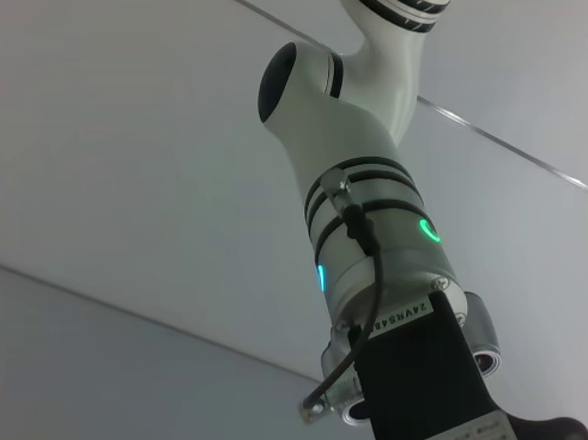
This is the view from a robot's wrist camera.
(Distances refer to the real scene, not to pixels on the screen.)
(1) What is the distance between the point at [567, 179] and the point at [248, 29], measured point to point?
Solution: Close to 37.0 cm.
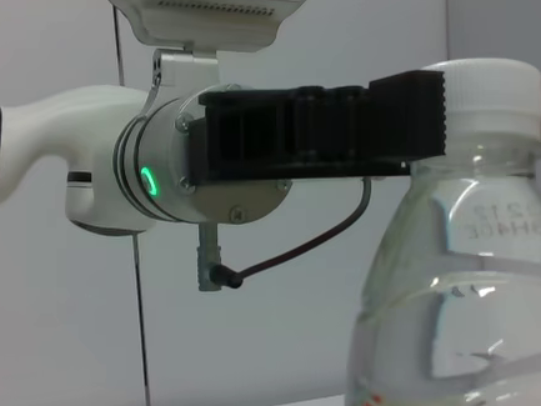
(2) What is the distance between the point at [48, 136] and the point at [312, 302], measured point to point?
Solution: Close to 51.1 cm.
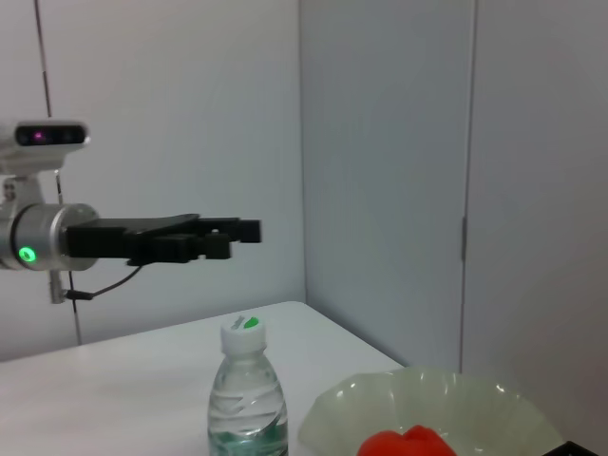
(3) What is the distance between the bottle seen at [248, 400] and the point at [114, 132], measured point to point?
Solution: Close to 51.3 cm.
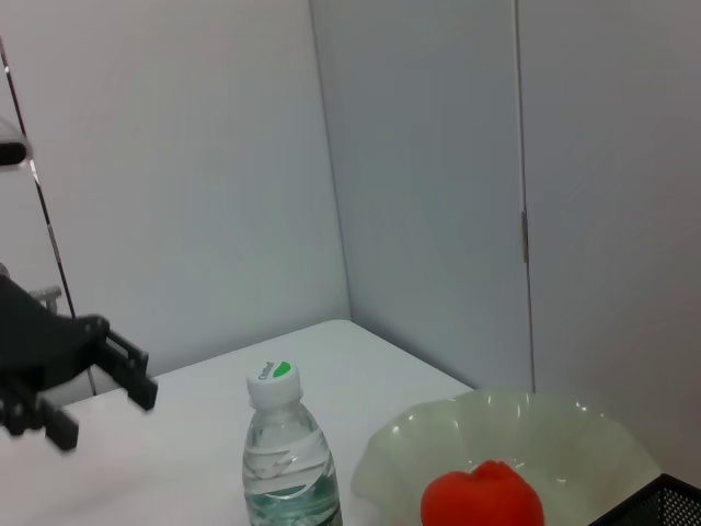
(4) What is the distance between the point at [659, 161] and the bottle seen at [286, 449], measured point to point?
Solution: Close to 30.8 cm.
